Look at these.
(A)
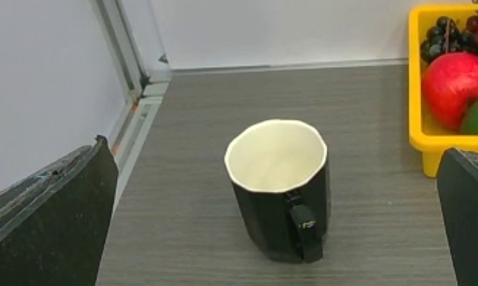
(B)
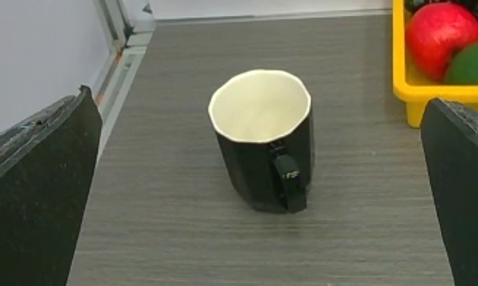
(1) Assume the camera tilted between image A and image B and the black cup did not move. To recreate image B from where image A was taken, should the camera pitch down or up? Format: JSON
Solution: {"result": "down"}
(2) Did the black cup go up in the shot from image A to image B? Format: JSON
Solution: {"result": "yes"}
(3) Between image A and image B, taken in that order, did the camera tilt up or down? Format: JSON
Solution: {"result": "down"}
